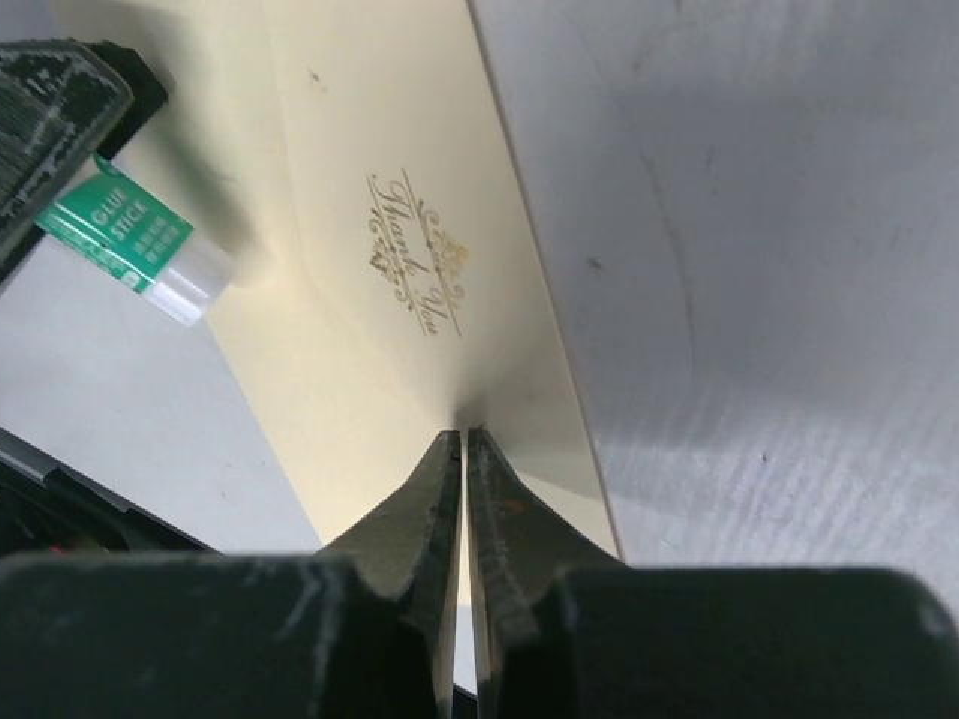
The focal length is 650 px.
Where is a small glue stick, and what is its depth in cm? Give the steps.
Pixel: (110, 220)
Endpoints: (114, 275), (165, 207)
Size in pixels = √((165 − 114)² + (275 − 207)²) = 85 px
Actual size ≈ 1.8 cm
Depth = focal length × actual size ÷ size in pixels = 650 × 1.8 ÷ 85 = 13.8 cm
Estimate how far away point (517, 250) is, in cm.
12.1
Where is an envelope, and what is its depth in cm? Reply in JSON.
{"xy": [325, 143], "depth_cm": 13.0}
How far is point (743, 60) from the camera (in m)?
0.086
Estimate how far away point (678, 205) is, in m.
0.101
